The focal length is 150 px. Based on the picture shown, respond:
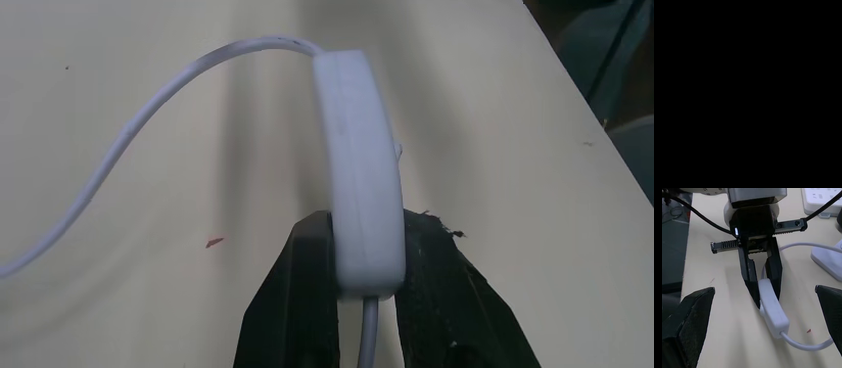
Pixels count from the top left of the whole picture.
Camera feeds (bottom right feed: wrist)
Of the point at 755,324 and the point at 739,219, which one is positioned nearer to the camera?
the point at 739,219

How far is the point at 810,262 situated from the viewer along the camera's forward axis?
10.31 inches

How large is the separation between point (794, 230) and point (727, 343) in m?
0.156

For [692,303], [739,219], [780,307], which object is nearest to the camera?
[692,303]

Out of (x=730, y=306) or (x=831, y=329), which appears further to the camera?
(x=730, y=306)

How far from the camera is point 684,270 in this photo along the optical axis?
0.241 meters

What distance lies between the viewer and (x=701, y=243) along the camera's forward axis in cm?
27.7

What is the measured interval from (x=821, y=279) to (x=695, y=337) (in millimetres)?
228

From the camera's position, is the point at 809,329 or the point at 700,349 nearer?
the point at 700,349

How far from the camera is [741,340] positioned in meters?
0.184

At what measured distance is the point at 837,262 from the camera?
0.242m

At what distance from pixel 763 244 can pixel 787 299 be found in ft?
0.302

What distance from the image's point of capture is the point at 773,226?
15.4 centimetres

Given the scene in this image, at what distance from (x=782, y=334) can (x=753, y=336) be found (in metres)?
0.078

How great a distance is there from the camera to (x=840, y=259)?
9.56 inches

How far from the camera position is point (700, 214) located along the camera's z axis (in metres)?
0.233

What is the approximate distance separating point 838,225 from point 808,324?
250mm

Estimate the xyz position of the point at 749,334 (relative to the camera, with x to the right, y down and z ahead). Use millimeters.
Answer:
(-3, 72, 188)

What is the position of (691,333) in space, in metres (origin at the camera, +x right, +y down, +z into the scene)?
(-0.027, 0.024, 0.065)

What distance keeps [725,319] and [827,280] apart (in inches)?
6.83

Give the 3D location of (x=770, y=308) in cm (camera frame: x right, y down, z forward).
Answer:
(1.5, 2.5, 12.5)

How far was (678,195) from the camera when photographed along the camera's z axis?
0.229m

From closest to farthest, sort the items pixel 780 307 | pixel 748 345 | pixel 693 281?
pixel 780 307, pixel 748 345, pixel 693 281
